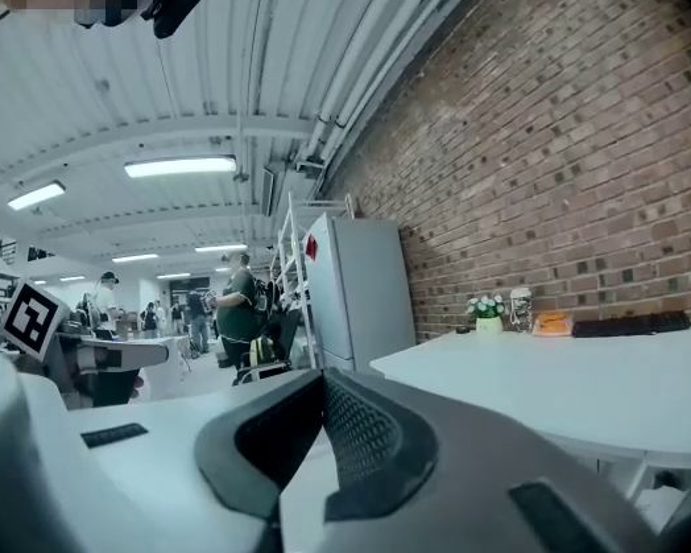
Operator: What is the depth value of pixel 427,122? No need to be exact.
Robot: ~1.0m
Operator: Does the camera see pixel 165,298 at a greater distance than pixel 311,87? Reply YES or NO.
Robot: YES
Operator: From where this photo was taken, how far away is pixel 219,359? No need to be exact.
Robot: ~3.0m
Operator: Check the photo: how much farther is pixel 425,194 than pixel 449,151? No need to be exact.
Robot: ~0.2m
